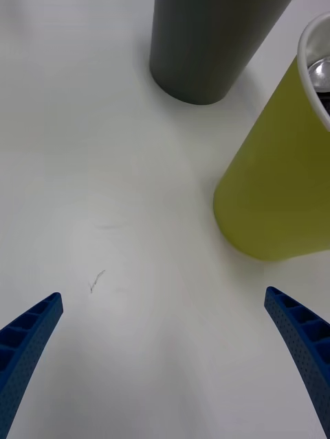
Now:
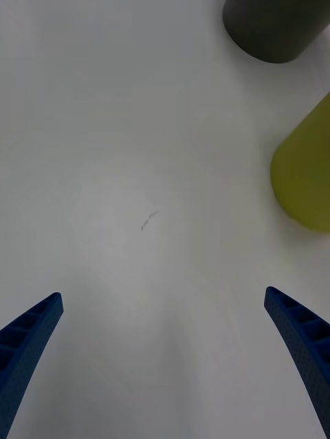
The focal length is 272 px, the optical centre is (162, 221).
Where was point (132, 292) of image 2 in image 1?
[87, 359]
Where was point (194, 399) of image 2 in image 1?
out of view
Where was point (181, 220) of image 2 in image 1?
[129, 274]
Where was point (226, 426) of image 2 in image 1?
out of view
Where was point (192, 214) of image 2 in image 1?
[140, 265]
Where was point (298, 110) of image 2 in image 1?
[231, 145]
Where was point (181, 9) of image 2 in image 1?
[107, 66]
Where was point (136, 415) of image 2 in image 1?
out of view
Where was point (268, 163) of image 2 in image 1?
[210, 201]
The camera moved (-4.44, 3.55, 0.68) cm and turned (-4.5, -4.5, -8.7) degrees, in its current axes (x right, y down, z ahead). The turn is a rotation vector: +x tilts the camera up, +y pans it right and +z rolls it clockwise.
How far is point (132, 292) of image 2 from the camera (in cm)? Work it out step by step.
Match in image 1: (87, 359)
Lens distortion: small
Without the rotation = (87, 359) rotated by (4.5, 4.5, 8.7) degrees = (94, 320)
Shift in x = 94 − 132 = -38 px
Pixels from centre = 94 − 162 = -68 px
Depth = (focal length × move right − pixels from centre × move ahead) ÷ shift = (272 × (-4.44) − (-68) × 0.68) ÷ (-38) = (-1207.68 − (-46.24)) ÷ (-38) = -1161.44 ÷ (-38) = 30.6 cm
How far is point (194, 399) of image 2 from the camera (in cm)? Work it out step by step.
Match in image 1: out of view, so can't triangulate
Depth by eye ≈ 28.6 cm
